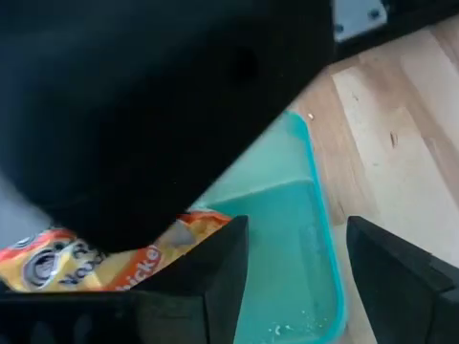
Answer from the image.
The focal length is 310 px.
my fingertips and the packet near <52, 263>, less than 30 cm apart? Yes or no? Yes.
